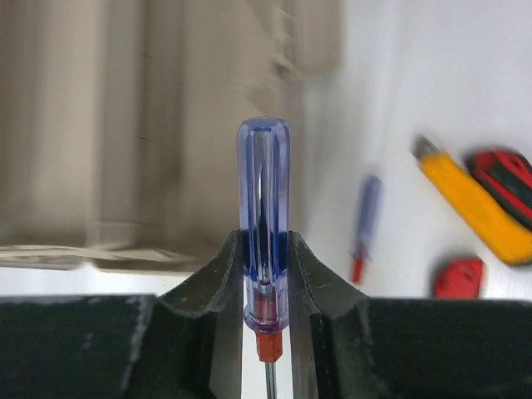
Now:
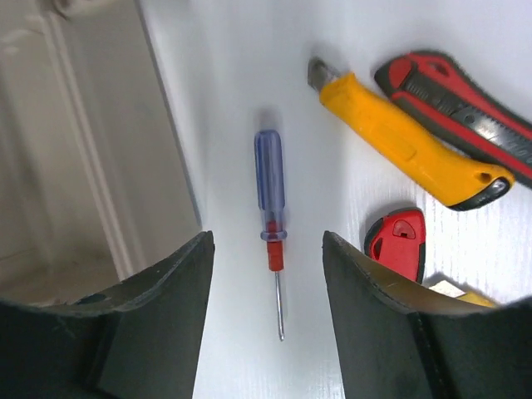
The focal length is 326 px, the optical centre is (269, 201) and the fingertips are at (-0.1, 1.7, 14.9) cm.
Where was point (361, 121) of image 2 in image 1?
[447, 187]
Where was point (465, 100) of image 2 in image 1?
[530, 188]
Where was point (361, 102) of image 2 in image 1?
[450, 173]
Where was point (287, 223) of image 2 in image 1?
[374, 250]
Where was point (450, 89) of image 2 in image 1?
[521, 179]
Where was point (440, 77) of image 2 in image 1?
[515, 170]
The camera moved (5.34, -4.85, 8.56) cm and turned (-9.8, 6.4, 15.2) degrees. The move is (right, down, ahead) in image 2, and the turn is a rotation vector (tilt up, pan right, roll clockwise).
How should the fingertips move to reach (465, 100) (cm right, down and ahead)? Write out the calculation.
Same point in image 1: (530, 188)
Lens distortion: small
With the camera's turn undone = (530, 188) rotated by (9.8, -6.4, -15.2) degrees = (465, 74)
Parallax in y = 74 - 100 = -26 px
Pixels from centre = 74 - 201 = -127 px
Depth = (focal length · move down - pixels from centre · move ahead) / parallax = (326 · (-4.85) - (-127) · 8.56) / (-26) = (-1581.1 - (-1087.12)) / (-26) = -493.98 / (-26) = 19.0 cm
Right of the camera = (x - centre x) · depth / focal length = (465 - 269) · 19.0 / 326 = 11.4 cm
Down from the camera = (y - centre y) · depth / focal length = (100 - 201) · 19.0 / 326 = -5.9 cm
From the fingertips = (right, down, depth) - fingertips = (11.4, -5.9, 19.0) - (-0.1, 1.7, 14.9) = (11.5, -7.6, 4.1) cm
Would closing now pinch that exact spot? no
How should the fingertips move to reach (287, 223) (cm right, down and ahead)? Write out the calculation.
Same point in image 1: (374, 250)
Lens distortion: small
With the camera's turn undone = (374, 250) rotated by (9.8, -6.4, -15.2) degrees = (337, 170)
Parallax in y = 170 - 223 = -53 px
Pixels from centre = 170 - 201 = -31 px
Depth = (focal length · move down - pixels from centre · move ahead) / parallax = (326 · (-4.85) - (-31) · 8.56) / (-53) = (-1581.1 - (-265.36)) / (-53) = -1315.74 / (-53) = 24.8 cm
Right of the camera = (x - centre x) · depth / focal length = (287 - 269) · 24.8 / 326 = 1.4 cm
Down from the camera = (y - centre y) · depth / focal length = (223 - 201) · 24.8 / 326 = 1.7 cm
From the fingertips = (right, down, depth) - fingertips = (1.4, 1.7, 24.8) - (-0.1, 1.7, 14.9) = (1.5, 0.0, 9.9) cm
Would closing now pinch that exact spot? no
